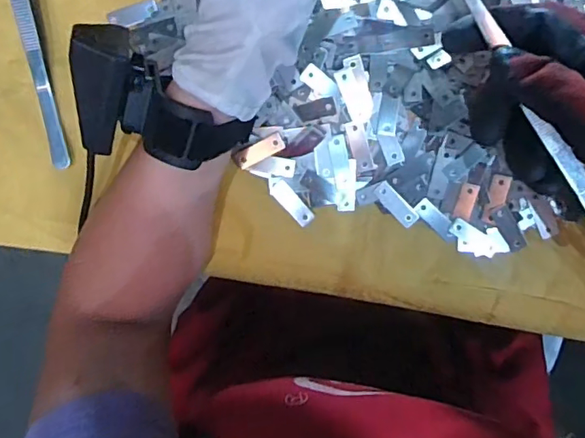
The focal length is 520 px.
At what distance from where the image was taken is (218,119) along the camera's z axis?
27.4 cm

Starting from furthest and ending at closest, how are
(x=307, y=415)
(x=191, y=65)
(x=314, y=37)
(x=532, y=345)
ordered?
(x=532, y=345) → (x=314, y=37) → (x=307, y=415) → (x=191, y=65)

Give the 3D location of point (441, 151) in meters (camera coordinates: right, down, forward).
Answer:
(0.100, -0.045, 0.343)

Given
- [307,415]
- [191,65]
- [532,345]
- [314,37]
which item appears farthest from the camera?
[532,345]

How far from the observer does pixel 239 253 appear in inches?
14.65

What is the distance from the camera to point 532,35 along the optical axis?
26.0 centimetres

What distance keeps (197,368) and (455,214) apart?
290mm

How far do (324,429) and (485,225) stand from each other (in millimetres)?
175

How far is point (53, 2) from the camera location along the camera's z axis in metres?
0.34

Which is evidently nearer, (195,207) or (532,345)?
(195,207)

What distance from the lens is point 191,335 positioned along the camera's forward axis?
0.50 metres

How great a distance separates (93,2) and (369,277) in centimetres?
26.3

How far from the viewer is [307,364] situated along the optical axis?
48.9 centimetres

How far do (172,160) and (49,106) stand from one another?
12.8cm

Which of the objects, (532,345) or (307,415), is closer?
(307,415)

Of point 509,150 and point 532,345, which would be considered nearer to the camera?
point 509,150

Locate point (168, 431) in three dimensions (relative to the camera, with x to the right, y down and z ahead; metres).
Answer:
(-0.072, 0.122, 0.298)

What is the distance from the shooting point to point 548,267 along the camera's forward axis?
35.5 centimetres

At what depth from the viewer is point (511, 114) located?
279 millimetres

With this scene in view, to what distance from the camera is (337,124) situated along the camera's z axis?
343 mm

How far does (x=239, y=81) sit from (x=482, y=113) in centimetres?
13.3

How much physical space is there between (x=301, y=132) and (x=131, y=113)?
0.367ft

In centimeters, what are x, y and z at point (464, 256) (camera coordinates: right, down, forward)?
(12.0, 2.6, 35.8)
